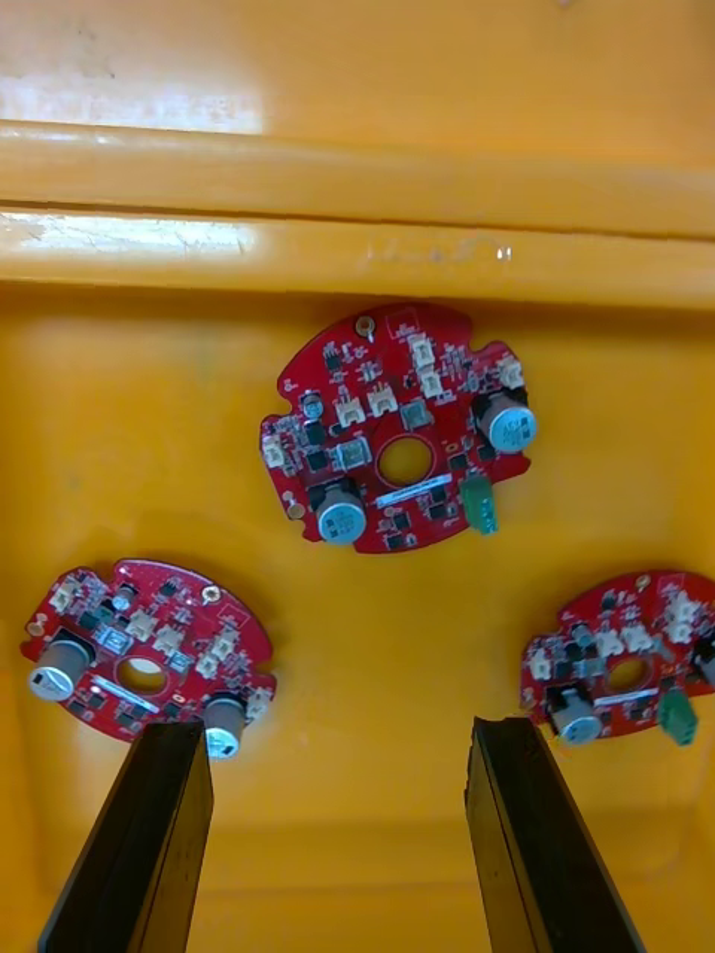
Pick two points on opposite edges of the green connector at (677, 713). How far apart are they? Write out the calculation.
Real size ~ 2.2 cm
Endpoints: (677, 690), (677, 743)
Size in pixels = 743 - 690 = 53 px
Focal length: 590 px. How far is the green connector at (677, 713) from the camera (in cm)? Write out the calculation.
Distance = focal length * real size / size in pixels = 590 * 2.2 / 53 = 24.5 cm
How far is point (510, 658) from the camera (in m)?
0.24
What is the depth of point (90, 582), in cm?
20.5
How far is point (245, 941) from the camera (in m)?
0.26
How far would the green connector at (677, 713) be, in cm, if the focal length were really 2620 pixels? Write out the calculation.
Distance = focal length * real size / size in pixels = 2620 * 2.2 / 53 = 108.8 cm
